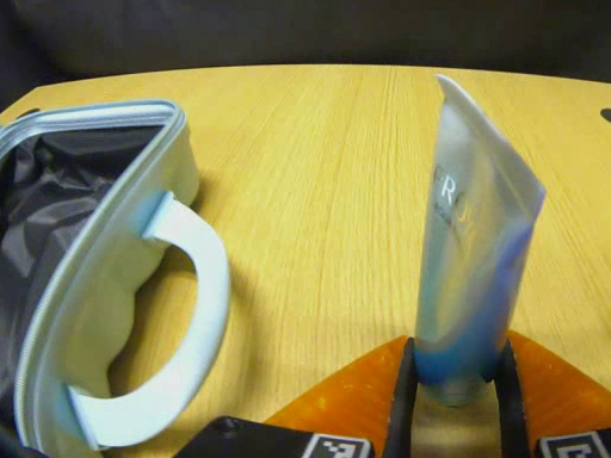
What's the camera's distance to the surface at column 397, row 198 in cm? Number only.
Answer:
24.8
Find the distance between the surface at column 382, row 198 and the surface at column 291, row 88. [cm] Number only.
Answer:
24.2
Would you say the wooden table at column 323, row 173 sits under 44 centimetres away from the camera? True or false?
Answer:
true
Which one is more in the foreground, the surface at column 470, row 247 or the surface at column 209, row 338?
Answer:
surface at column 470, row 247
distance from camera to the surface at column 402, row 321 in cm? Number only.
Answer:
17.8
